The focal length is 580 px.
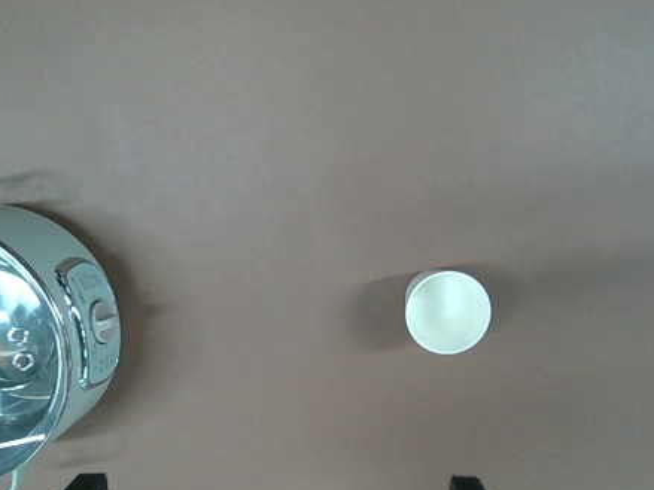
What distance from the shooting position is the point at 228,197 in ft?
1.967

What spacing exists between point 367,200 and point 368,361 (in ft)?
0.562

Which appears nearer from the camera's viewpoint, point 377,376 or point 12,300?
point 12,300

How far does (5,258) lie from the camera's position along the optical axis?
47.5cm

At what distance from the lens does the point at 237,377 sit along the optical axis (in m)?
0.619

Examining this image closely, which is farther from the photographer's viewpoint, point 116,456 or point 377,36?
point 116,456

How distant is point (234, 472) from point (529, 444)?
0.330 meters

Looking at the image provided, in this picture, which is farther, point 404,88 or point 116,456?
point 116,456

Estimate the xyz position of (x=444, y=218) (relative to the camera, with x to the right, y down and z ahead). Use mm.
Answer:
(121, -27, 600)

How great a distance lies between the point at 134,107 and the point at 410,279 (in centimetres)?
33.2

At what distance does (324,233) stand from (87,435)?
35.1 cm

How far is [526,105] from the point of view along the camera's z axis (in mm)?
587

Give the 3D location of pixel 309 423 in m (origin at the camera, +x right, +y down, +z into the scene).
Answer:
(-0.020, 0.197, 0.624)

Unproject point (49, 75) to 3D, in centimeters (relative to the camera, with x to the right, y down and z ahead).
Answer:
(-28.0, -17.1, 58.9)

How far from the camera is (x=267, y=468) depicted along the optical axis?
0.630 m

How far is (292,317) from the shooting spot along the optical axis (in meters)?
0.612

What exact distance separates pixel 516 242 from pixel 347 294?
0.182m

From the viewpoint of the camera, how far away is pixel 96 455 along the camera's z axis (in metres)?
0.631

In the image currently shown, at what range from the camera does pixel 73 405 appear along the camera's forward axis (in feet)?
1.691

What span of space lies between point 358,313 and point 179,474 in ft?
0.901

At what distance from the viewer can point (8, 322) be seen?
0.546 metres
